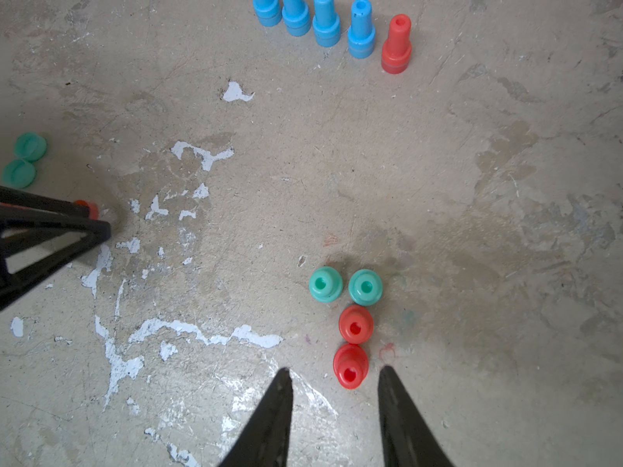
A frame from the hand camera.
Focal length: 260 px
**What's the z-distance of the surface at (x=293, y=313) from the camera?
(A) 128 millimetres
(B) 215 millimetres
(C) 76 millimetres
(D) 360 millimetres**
B

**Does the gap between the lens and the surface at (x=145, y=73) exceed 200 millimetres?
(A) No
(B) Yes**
B

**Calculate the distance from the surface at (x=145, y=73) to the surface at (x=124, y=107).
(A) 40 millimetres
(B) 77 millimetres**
A

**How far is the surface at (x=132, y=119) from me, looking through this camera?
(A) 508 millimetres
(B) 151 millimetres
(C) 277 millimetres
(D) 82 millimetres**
C

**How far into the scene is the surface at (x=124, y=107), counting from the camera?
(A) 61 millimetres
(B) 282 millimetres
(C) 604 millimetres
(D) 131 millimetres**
B

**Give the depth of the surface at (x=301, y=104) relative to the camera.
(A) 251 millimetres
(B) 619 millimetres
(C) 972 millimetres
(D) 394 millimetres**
A

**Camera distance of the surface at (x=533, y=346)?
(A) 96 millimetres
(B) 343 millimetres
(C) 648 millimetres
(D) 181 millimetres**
D

